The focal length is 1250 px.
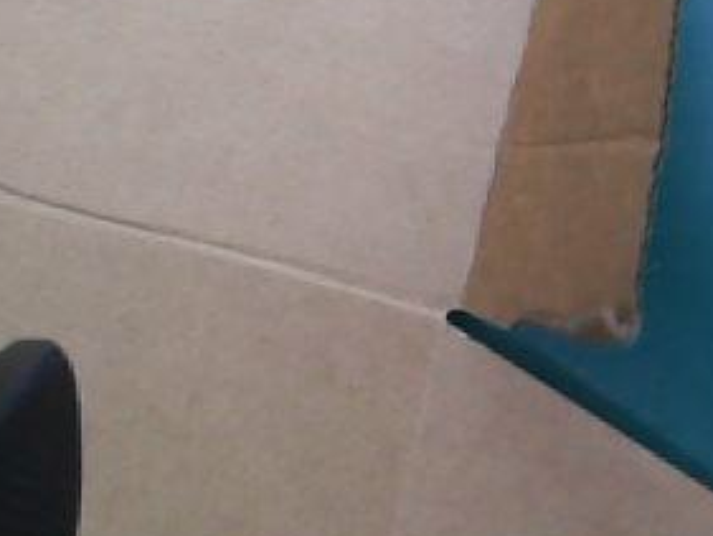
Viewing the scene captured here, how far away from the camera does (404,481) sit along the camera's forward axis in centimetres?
27.0

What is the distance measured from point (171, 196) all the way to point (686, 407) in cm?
11.9

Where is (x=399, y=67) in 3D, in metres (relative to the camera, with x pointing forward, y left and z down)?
(0.267, -0.009, -0.043)

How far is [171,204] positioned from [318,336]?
1.77 inches

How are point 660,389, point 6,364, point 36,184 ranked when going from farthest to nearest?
point 36,184 > point 660,389 > point 6,364

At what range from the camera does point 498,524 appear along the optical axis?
0.868 feet

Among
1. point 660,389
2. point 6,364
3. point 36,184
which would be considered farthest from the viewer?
point 36,184

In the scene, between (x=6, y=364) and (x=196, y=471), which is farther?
(x=196, y=471)

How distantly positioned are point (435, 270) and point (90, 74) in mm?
92

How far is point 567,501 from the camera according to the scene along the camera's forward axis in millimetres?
261

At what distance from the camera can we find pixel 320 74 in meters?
0.272

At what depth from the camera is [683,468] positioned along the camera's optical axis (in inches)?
10.01

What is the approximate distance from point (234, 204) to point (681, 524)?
0.114 metres

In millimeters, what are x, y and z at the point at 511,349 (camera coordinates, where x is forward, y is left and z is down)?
(263, -32, 17)

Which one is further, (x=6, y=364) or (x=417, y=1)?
(x=417, y=1)

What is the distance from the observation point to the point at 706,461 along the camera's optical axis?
25.3 centimetres

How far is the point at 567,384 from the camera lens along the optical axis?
260 millimetres

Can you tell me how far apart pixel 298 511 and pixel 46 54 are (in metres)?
0.118

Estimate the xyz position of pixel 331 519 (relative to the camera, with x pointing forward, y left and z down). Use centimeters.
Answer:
(27.5, 0.5, 5.2)

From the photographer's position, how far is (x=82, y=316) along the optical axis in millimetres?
289

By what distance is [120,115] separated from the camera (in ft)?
0.937

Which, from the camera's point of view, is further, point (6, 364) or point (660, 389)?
point (660, 389)

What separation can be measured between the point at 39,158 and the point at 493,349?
0.113 meters
